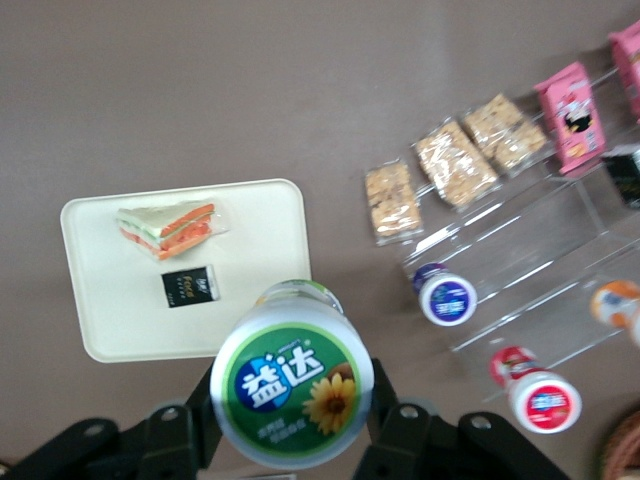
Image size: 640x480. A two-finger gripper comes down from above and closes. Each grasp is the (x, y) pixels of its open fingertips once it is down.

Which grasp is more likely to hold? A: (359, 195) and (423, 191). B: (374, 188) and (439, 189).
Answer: A

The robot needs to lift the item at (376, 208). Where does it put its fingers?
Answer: [[364, 209], [423, 204]]

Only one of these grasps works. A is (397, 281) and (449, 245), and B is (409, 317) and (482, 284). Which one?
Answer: B

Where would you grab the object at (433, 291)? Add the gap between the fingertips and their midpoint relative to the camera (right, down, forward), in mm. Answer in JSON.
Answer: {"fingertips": [[415, 315], [469, 272]], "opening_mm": 78, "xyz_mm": [133, 60, 435]}

